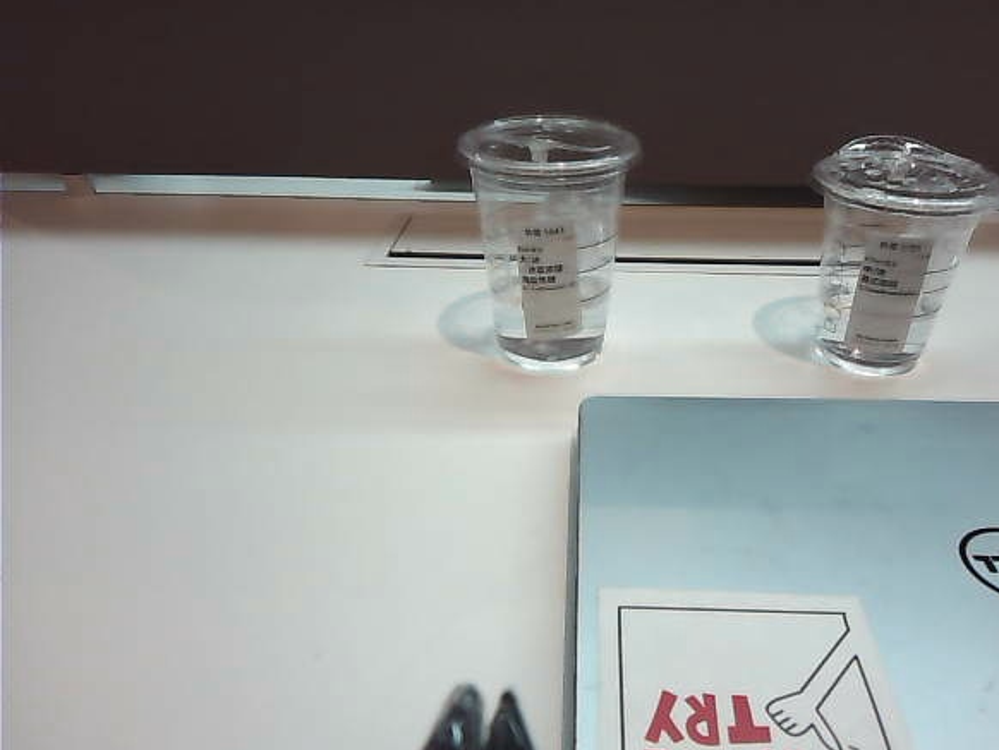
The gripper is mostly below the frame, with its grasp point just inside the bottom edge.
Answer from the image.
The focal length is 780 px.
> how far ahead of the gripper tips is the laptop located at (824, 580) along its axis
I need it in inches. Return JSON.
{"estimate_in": 6.0}
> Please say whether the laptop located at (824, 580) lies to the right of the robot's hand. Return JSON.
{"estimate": true}
